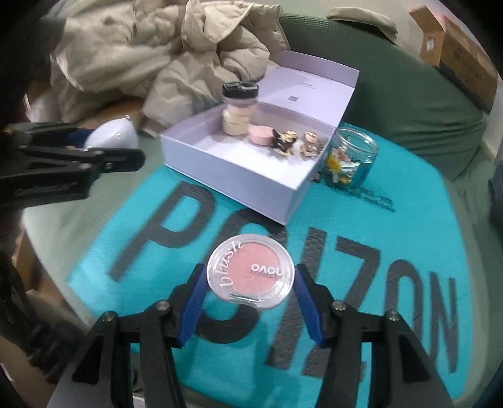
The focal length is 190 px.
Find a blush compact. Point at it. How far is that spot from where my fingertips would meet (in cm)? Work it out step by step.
Where the fingertips would meet: at (250, 270), depth ~ 12.9 cm
Blush compact: at (250, 269), depth ~ 11.8 cm
Forward = object depth - fingertip depth = 11.8 - 12.9 = -1.1 cm
Right of the fingertips ~ 0.0 cm
Down from the fingertips ~ -0.4 cm
Distance = sqrt(forward**2 + right**2 + down**2) = sqrt((-1.1)**2 + 0.0**2 + (-0.4)**2) = 1.2 cm
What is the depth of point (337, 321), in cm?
6.8
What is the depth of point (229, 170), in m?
0.226
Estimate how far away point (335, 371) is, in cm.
4.2
